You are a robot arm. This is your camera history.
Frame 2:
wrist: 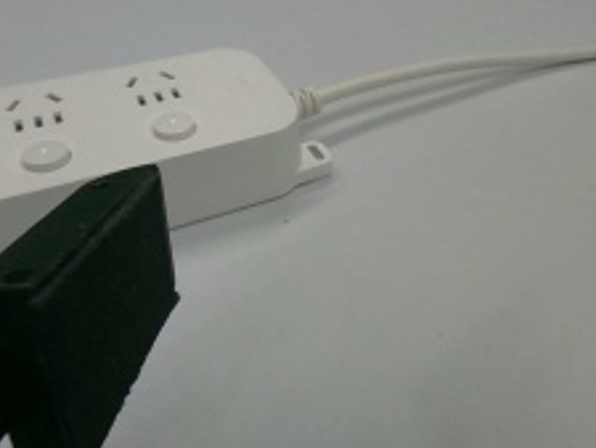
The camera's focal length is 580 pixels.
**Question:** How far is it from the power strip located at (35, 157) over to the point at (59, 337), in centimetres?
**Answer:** 13.6

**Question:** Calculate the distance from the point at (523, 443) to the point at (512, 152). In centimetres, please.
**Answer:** 13.9

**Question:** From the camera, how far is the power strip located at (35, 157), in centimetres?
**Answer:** 19.3

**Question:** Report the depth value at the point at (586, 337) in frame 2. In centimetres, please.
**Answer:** 17.7

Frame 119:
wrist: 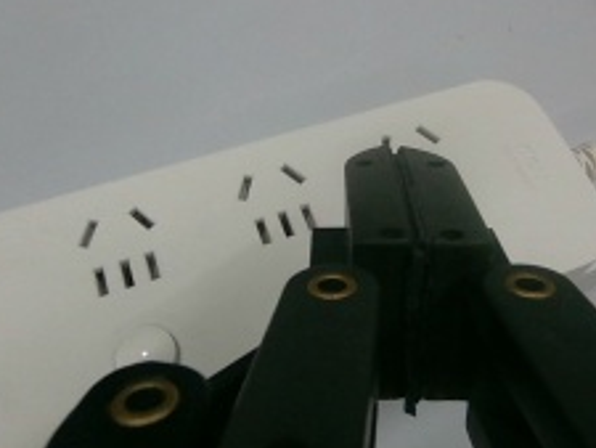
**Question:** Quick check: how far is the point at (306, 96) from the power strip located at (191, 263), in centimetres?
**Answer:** 9.3

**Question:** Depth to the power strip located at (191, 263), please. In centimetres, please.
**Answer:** 15.0

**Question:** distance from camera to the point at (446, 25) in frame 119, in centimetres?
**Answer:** 23.4

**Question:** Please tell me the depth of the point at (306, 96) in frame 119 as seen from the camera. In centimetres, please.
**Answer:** 21.7

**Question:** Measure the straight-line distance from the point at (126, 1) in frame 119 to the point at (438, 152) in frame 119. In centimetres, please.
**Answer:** 15.1

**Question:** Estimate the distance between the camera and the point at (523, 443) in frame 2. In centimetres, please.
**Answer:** 15.3

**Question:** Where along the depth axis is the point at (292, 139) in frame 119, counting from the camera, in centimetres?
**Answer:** 16.8

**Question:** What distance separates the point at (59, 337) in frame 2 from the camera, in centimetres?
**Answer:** 7.3

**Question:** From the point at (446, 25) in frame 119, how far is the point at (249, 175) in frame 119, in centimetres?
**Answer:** 12.5

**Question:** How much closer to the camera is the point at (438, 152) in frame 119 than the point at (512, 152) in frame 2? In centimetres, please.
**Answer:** 8.5

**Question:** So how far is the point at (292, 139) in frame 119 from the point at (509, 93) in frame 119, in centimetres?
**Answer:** 7.0

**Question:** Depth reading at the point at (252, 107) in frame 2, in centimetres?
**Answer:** 21.7

